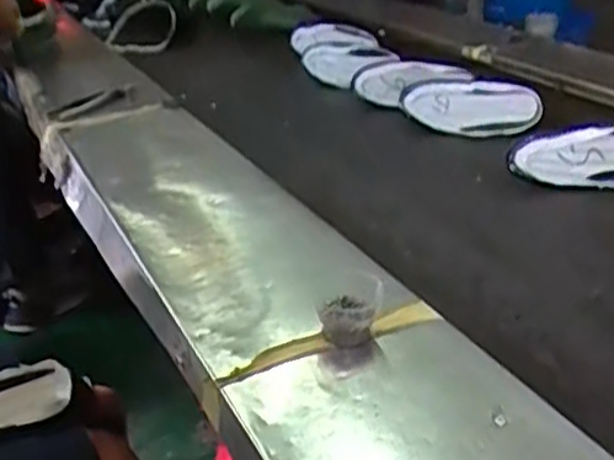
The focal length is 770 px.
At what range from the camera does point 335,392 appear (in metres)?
0.664

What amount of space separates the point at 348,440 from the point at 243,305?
237mm

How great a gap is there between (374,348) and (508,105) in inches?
27.67

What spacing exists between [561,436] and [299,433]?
7.98 inches

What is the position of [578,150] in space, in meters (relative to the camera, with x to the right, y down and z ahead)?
(0.383, -0.112, 1.066)

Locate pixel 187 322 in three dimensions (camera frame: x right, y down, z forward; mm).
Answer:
(-118, 92, 765)

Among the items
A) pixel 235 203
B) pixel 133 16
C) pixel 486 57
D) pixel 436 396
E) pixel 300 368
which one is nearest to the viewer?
pixel 436 396

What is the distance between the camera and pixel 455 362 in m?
0.661

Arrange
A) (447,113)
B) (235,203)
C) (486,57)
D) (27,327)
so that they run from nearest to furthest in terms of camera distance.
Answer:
1. (235,203)
2. (447,113)
3. (486,57)
4. (27,327)

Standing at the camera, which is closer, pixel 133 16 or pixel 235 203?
pixel 235 203

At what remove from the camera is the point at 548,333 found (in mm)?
765

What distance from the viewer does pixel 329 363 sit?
70.4 centimetres

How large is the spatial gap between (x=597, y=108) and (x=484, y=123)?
0.374 metres

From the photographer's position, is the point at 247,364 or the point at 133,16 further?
the point at 133,16

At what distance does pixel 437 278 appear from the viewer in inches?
34.45

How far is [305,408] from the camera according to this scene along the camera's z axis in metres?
0.643

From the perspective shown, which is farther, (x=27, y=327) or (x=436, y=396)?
(x=27, y=327)

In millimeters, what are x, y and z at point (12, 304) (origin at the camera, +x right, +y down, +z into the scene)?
(-774, 196, 2062)

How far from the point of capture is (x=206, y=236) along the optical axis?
942 mm

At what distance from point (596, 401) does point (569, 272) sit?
9.44 inches

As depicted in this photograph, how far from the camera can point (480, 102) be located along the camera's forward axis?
4.235 ft

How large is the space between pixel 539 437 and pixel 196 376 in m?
0.330

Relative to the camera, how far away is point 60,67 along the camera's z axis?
2069 millimetres
